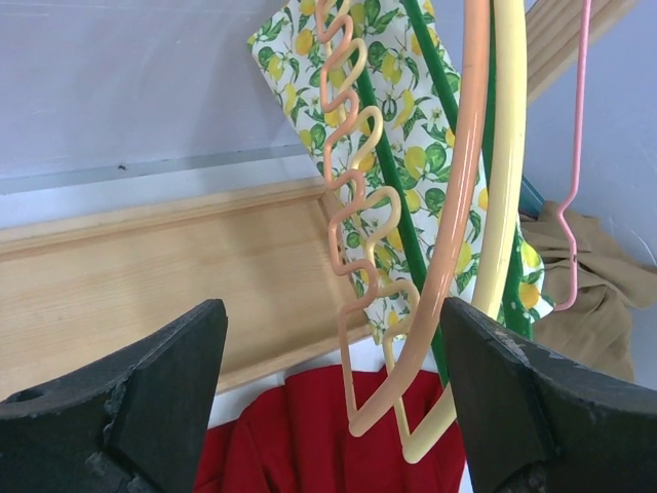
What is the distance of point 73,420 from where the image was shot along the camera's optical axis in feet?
0.203

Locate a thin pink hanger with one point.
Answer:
[576,154]

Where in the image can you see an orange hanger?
(440, 257)

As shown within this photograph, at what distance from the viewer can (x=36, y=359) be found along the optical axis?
1.551 feet

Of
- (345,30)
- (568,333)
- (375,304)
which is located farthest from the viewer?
(568,333)

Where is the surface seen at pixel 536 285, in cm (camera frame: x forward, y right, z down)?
(32.4, 15.4, 2.9)

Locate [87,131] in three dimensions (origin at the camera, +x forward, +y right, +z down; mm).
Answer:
(537, -290, -138)

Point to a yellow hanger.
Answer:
(507,185)

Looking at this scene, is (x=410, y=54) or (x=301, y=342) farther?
(x=301, y=342)

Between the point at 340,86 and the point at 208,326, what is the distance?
319 mm

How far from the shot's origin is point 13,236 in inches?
19.14

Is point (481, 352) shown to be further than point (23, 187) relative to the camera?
No

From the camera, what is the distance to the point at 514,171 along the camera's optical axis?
0.514 feet

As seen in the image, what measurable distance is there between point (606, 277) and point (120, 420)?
665 mm

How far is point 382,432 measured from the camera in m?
0.538

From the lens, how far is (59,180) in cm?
56.9

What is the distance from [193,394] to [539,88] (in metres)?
0.319

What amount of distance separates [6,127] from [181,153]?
0.208m

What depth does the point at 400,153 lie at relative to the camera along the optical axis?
365mm

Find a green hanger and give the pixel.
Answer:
[412, 239]

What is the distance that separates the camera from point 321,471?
0.491m
